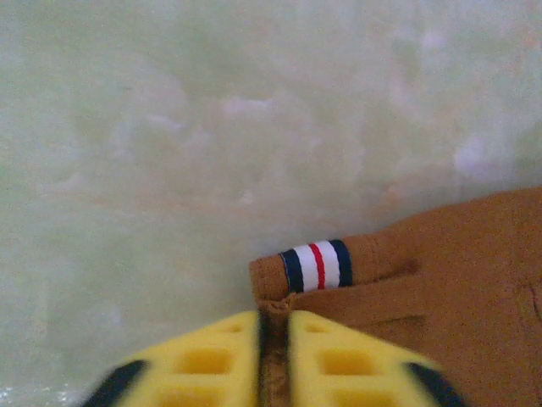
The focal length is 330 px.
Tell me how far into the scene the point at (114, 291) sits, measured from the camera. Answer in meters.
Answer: 0.090 meters
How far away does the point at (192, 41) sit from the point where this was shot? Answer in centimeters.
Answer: 9.0 centimeters
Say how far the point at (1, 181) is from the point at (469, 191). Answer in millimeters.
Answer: 152 millimeters
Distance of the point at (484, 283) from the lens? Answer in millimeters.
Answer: 121 millimeters
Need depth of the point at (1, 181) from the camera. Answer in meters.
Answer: 0.078 meters
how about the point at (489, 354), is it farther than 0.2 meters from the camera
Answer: no
